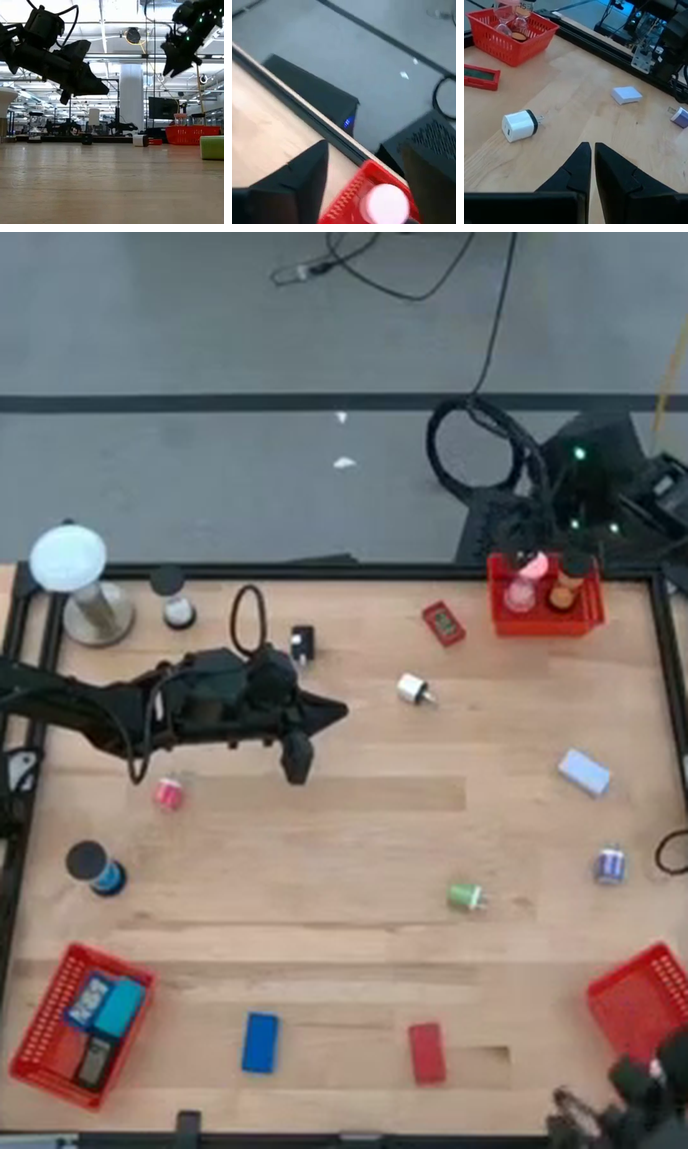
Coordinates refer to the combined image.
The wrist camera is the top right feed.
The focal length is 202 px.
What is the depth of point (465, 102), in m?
0.267
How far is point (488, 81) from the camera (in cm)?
29.3
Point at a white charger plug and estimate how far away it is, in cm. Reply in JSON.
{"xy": [520, 124], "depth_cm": 23.6}
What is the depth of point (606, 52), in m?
0.520
